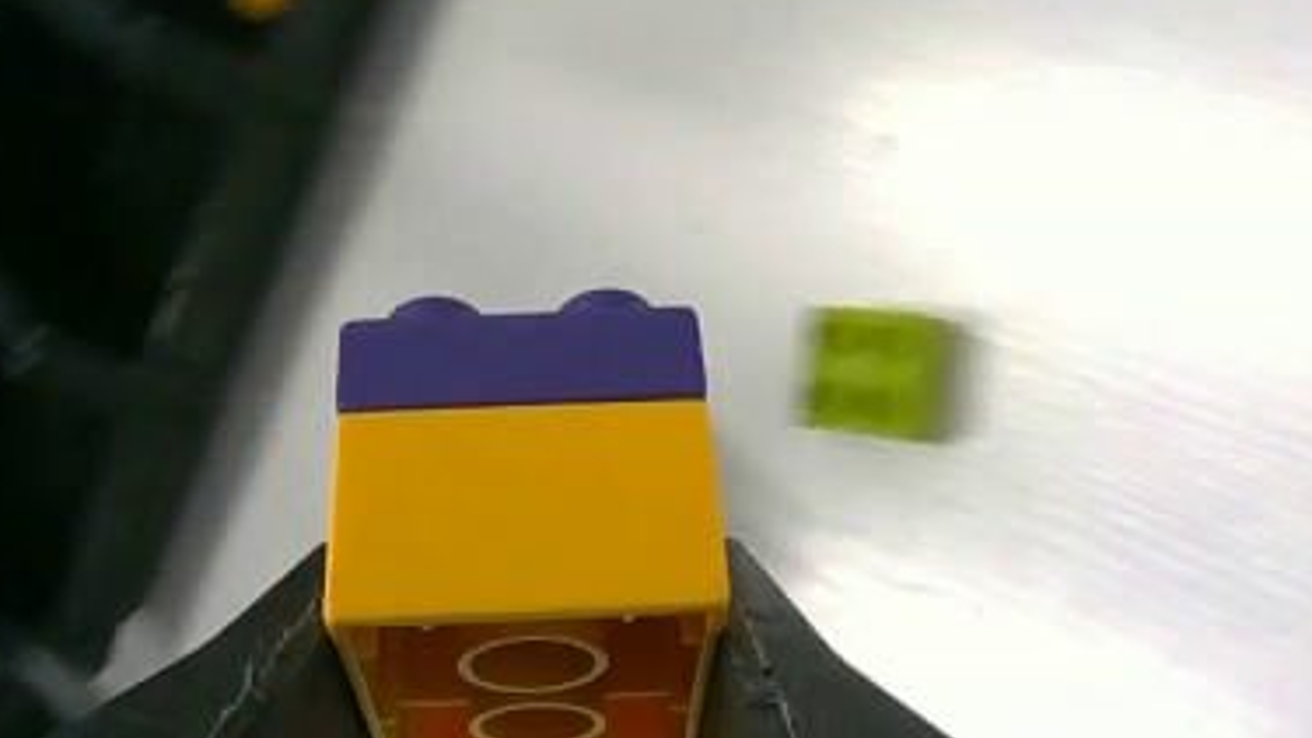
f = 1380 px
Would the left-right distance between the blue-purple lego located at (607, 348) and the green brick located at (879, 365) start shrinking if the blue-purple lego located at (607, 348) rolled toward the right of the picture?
yes

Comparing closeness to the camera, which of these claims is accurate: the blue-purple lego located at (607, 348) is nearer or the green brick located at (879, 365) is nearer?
the blue-purple lego is nearer

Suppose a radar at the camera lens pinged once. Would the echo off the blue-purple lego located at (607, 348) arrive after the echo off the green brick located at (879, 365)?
no

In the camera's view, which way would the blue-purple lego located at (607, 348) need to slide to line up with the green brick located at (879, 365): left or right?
right

